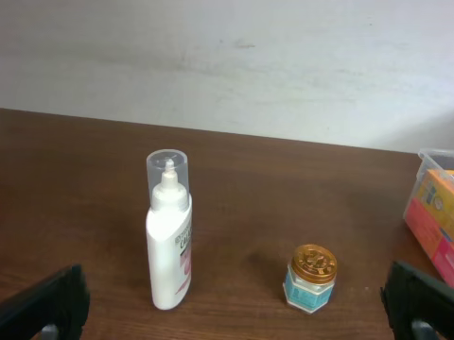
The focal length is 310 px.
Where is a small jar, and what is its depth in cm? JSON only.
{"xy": [308, 283], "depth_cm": 26.6}
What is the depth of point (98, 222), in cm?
36.5
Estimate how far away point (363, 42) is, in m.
0.543
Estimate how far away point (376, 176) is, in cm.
53.3
